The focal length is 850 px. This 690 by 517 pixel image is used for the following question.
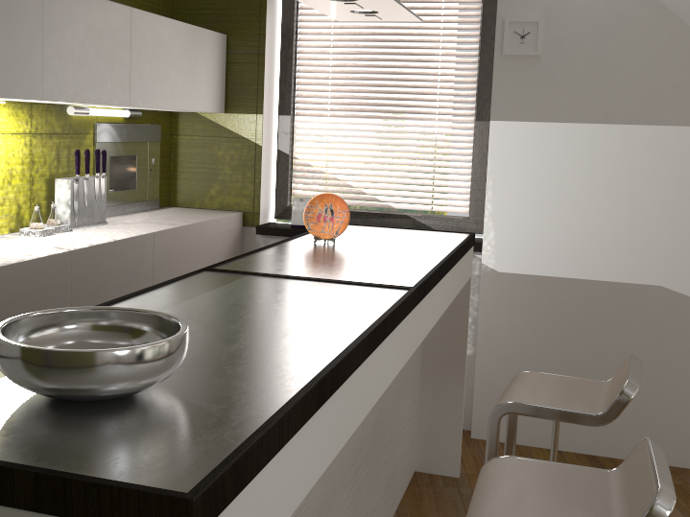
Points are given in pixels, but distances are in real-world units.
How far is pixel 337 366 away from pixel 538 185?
2848mm

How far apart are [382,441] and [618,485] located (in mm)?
1239

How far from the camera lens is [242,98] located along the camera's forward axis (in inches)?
184

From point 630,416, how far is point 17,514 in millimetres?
3697

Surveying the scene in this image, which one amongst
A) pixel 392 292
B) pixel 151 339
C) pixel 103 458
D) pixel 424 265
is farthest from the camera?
pixel 424 265

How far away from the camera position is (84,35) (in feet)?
10.8

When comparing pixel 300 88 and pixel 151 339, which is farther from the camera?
pixel 300 88

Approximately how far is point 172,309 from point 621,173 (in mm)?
2779

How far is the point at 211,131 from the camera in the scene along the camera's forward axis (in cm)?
476

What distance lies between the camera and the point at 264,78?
4636mm

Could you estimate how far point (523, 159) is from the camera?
4229 mm

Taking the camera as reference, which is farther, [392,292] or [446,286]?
[446,286]

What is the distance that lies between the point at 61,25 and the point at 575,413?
2285 mm

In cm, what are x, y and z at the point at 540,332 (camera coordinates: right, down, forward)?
(98, 37, 433)

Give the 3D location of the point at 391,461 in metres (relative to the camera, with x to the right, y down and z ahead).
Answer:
(0.18, 0.80, 3.41)

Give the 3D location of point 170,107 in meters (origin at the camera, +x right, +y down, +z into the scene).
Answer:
(-0.84, -0.73, 4.06)

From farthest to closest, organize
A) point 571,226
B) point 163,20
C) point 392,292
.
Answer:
1. point 571,226
2. point 163,20
3. point 392,292

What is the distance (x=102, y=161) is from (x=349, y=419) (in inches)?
98.2

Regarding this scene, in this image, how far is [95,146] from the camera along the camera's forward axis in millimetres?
4049

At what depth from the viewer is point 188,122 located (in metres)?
4.78

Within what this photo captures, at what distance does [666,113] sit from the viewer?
4033mm

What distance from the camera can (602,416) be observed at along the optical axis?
2627 millimetres

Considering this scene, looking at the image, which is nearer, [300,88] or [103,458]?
[103,458]
